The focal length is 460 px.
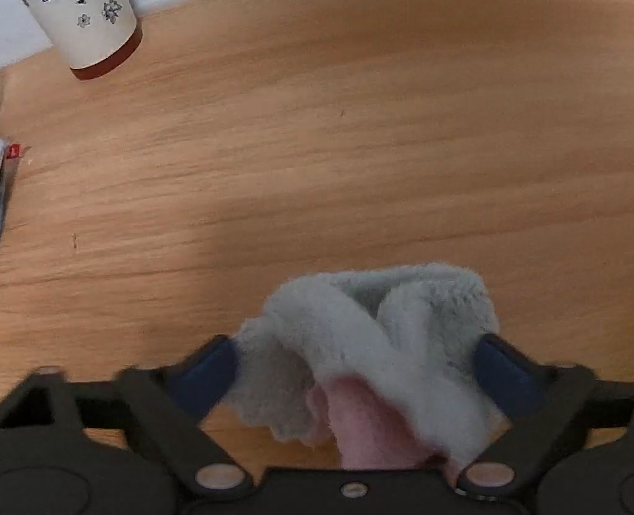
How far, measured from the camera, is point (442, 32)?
0.249 metres

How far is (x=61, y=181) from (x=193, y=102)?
9.9 cm

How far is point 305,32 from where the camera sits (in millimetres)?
271

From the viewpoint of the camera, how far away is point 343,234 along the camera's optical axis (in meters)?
0.203

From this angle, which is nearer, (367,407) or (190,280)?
(367,407)

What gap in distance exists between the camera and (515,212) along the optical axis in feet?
0.624

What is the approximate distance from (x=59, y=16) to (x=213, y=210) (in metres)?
0.185

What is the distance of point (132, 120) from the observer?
0.266 m

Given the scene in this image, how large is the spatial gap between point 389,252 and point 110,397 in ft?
0.440

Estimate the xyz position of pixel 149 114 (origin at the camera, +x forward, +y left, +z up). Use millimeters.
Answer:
(265, 106, 87)

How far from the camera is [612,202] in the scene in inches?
7.16

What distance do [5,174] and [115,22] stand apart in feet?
0.440

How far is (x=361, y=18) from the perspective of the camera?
0.880ft

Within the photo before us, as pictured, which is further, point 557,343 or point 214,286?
point 214,286

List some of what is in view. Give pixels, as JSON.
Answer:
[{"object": "cloth", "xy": [388, 350]}]

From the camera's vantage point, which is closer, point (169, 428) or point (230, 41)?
point (169, 428)

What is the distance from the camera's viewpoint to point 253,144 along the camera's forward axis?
236 mm

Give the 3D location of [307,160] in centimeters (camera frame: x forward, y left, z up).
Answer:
(22.4, 0.5, 4.7)
